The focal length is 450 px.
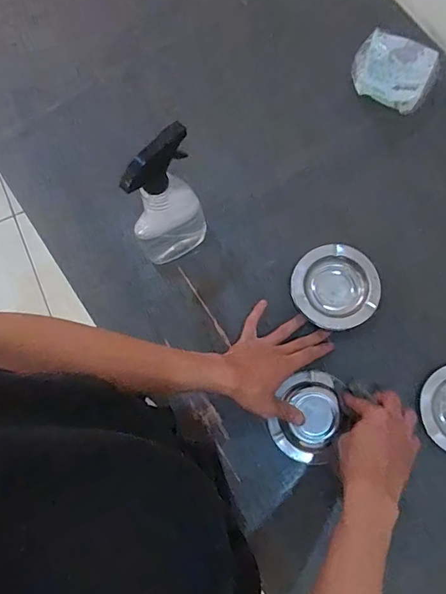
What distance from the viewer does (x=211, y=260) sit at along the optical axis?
0.649 m

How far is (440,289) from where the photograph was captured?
641 millimetres

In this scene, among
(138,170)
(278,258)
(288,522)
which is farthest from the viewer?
(278,258)

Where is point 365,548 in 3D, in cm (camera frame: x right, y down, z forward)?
(13.3, 23.5, 40.8)

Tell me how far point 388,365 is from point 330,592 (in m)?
0.304

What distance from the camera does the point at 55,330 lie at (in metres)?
0.394

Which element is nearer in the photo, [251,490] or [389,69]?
[251,490]

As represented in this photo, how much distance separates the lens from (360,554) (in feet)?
1.325

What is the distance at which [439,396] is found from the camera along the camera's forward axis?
58.5 centimetres

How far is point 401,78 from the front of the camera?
65.2 cm

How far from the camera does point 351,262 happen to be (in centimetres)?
60.4

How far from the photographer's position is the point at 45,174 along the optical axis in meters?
0.691

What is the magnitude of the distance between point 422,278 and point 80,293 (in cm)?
50.2

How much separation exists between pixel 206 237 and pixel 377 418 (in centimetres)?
33.6

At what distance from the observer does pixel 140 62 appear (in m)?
0.734

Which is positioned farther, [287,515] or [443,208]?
[443,208]

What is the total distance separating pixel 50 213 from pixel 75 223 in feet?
0.138

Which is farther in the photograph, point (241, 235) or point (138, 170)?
point (241, 235)

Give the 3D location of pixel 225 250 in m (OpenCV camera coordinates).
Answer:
(0.005, -0.068, 0.653)

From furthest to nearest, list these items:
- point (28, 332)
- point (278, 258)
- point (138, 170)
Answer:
point (278, 258)
point (138, 170)
point (28, 332)

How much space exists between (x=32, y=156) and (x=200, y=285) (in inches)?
13.21

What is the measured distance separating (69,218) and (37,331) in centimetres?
33.5

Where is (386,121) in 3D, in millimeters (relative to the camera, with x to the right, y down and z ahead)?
(254, -272, 685)
